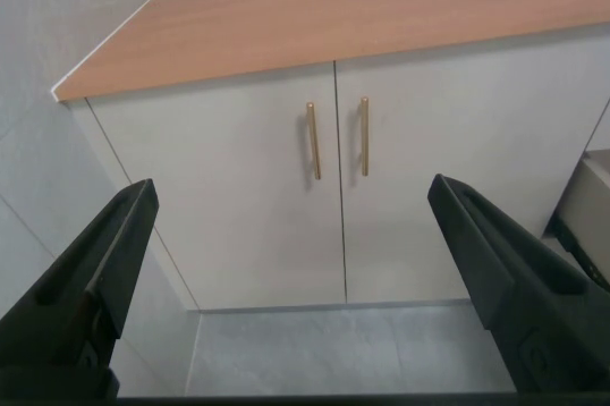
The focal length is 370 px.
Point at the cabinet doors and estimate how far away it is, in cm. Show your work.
Position in the image: (361, 192)
Endpoints: (342, 170), (579, 159)
Apparent size = √((579 − 342)² + (170 − 159)²) = 237 px
True size ≈ 41.0 cm
Depth = focal length × true size ÷ apparent size = 370 × 41.0 ÷ 237 = 64.0 cm
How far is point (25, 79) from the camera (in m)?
0.519
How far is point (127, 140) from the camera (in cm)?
63.3
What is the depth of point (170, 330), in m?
0.910
